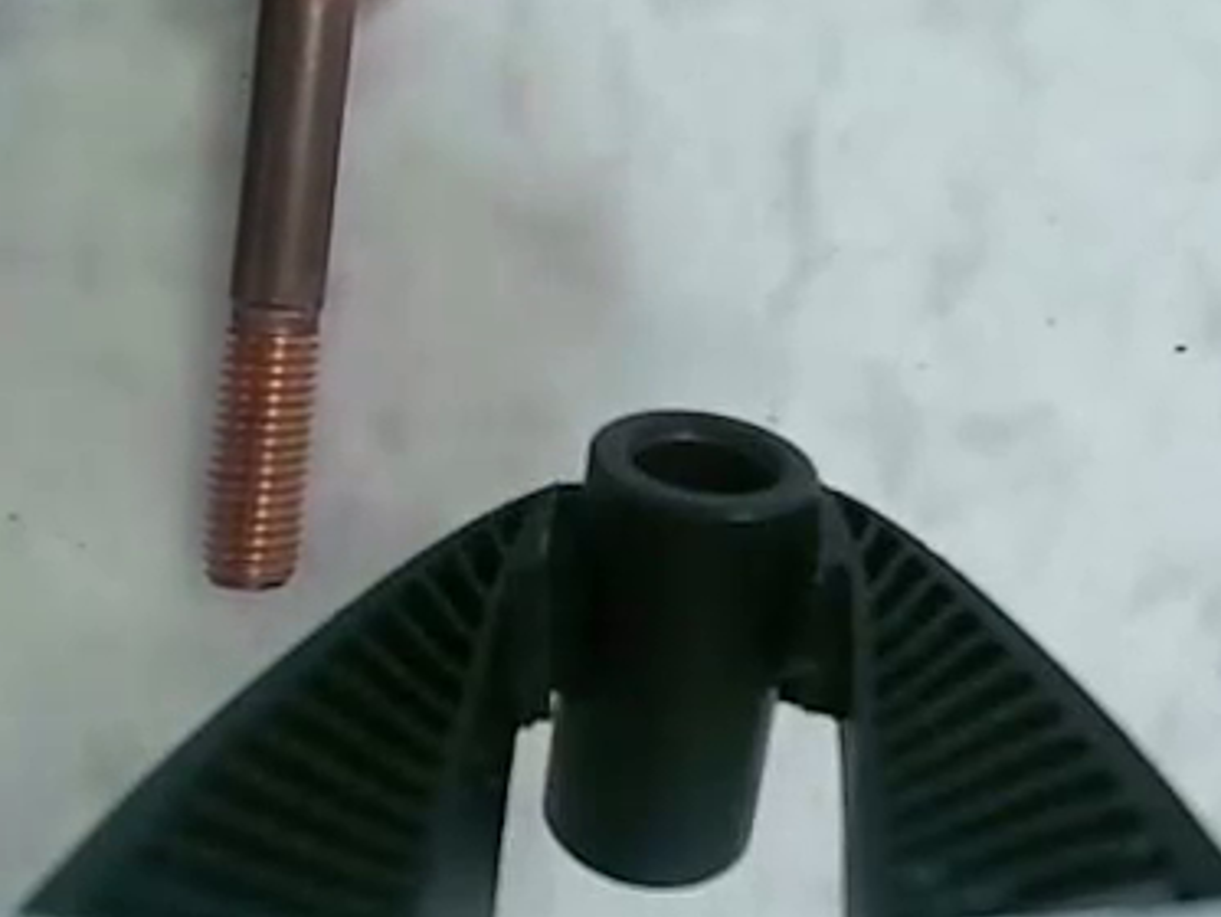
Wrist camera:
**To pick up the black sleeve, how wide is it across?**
2.0 cm

